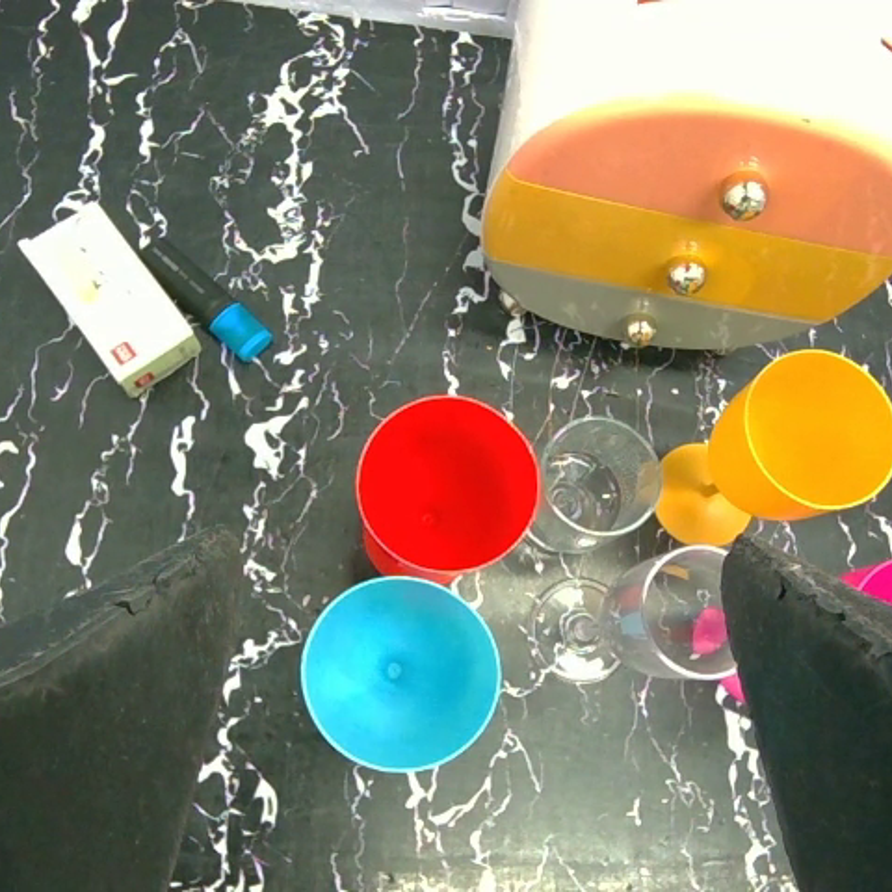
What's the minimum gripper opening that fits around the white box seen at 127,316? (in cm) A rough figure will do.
5

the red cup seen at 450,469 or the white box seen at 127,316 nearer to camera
red cup

